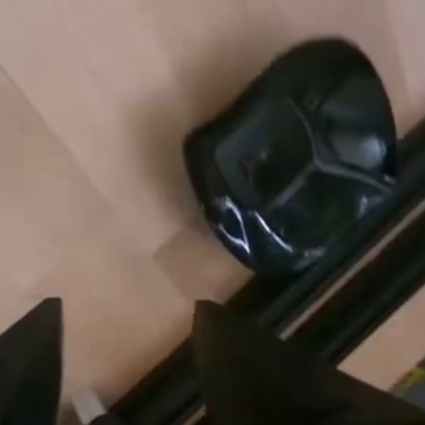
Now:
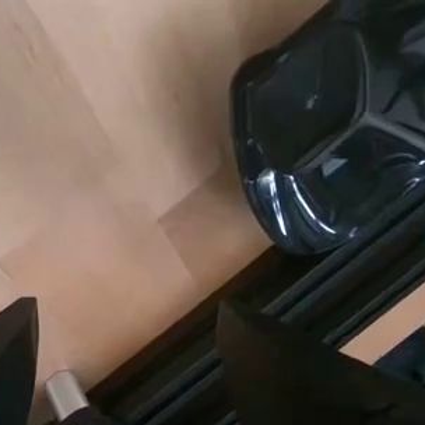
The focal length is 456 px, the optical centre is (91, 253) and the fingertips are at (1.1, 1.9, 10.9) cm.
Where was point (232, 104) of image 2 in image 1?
[187, 162]
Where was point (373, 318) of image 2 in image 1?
[368, 332]
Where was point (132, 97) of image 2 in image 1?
[117, 164]
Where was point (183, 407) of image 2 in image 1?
[196, 423]
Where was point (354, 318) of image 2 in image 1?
[348, 331]
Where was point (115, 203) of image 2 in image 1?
[115, 243]
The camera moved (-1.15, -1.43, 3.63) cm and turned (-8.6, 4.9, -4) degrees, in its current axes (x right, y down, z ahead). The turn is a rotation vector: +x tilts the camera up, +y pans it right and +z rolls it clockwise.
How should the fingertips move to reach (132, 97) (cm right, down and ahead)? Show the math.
Match in image 1: (117, 164)
Lens distortion: small
Without the rotation = (117, 164) rotated by (8.6, -4.9, 4) degrees = (87, 91)
Disparity in x = 87 - 132 = -45 px
Pixels from centre = 87 - 91 = -4 px
Depth = (focal length × move right - pixels from centre × move ahead) / disparity = (456 × (-1.15) - (-4) × 3.63) / (-45) = (-524.4 - (-14.52)) / (-45) = -509.88 / (-45) = 11.3 cm
Right of the camera = (x - centre x) × depth / focal length = (132 - 91) × 11.3 / 456 = 1.0 cm
Down from the camera = (y - centre y) × depth / focal length = (97 - 253) × 11.3 / 456 = -3.9 cm
Offset = (right, down, depth) - fingertips = (1.0, -3.9, 11.3) - (1.1, 1.9, 10.9) = (-0.1, -5.8, 0.4) cm
If I closed now, would that point be between the fingertips? no
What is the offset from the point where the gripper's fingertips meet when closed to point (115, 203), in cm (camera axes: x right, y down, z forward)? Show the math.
Match in image 1: (115, 243)
Lens distortion: small
Without the rotation = (115, 243) rotated by (8.6, -4.9, 4) degrees = (79, 174)
Disparity in x = 79 - 115 = -36 px
Pixels from centre = 79 - 91 = -12 px
Depth = (focal length × move right - pixels from centre × move ahead) / disparity = (456 × (-1.15) - (-12) × 3.63) / (-36) = (-524.4 - (-43.56)) / (-36) = -480.84 / (-36) = 13.4 cm
Right of the camera = (x - centre x) × depth / focal length = (115 - 91) × 13.4 / 456 = 0.7 cm
Down from the camera = (y - centre y) × depth / focal length = (203 - 253) × 13.4 / 456 = -1.5 cm
Offset = (right, down, depth) - fingertips = (0.7, -1.5, 13.4) - (1.1, 1.9, 10.9) = (-0.4, -3.4, 2.5) cm
If I closed now, would that point be between the fingertips? no
